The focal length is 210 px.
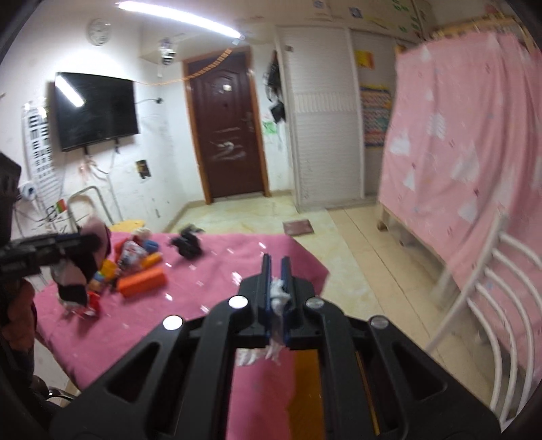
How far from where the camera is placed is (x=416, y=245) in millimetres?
1252

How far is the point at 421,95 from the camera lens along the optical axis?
958 millimetres

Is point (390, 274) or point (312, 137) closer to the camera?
point (390, 274)

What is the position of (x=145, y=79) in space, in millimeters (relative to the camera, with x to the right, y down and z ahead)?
(-1435, -1498, 1626)

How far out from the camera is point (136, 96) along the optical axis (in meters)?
1.524

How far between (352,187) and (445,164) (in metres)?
1.268

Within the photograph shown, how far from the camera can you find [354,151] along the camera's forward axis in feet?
6.482

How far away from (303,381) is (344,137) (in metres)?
2.044

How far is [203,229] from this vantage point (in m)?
2.173

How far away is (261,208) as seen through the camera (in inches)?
97.65

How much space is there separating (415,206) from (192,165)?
2561mm

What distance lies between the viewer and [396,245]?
146.3cm

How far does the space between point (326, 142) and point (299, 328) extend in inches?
81.54

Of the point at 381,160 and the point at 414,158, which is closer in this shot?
the point at 414,158

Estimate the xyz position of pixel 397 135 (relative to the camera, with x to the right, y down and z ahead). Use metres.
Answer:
(0.919, -0.585, 1.294)

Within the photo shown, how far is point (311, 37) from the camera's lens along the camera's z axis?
148.7cm

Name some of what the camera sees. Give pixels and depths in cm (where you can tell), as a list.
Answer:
- orange block [142,282]: 28.1 cm
- crumpled white tissue [278,298]
- white chair [491,304]
